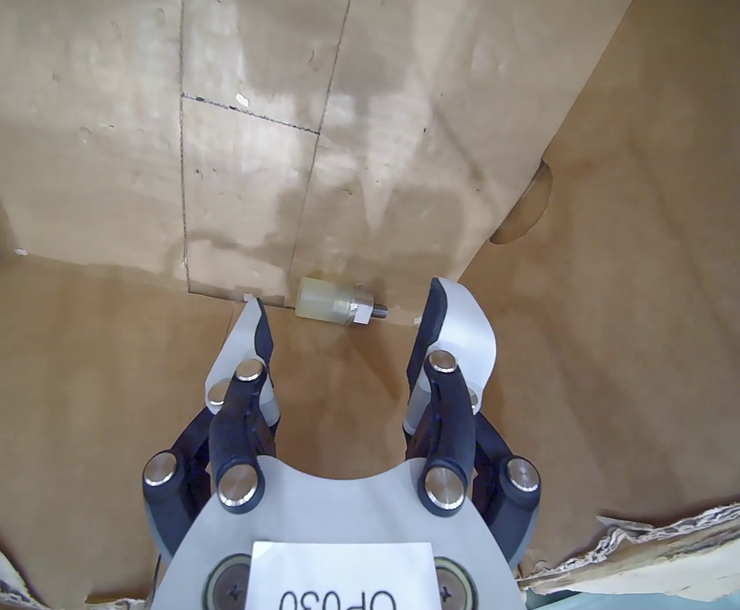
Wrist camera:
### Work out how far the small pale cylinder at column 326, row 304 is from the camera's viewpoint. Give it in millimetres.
Roughly 172 mm from the viewpoint.

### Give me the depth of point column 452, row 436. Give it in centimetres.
It's roughly 6.8 cm from the lens.

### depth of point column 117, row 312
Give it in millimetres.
Maybe 151 mm.

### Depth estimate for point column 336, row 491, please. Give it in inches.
2.4 in from the camera.

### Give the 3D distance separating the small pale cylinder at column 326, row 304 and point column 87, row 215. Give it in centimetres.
~13.2 cm

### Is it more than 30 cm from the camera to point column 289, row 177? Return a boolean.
False

